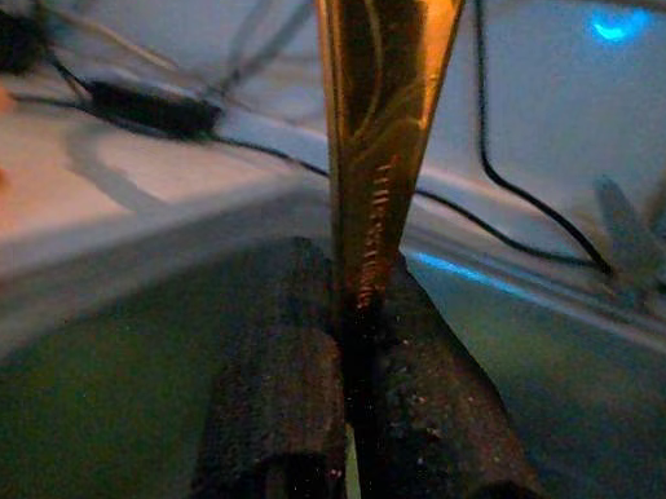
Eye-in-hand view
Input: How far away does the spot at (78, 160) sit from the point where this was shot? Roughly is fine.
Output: 38 centimeters.
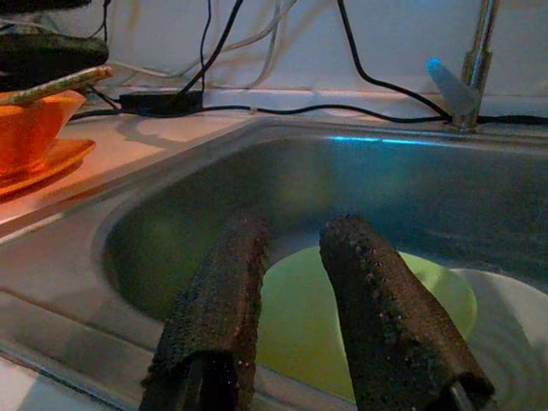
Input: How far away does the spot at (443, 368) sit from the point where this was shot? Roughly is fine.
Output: 6 centimeters.
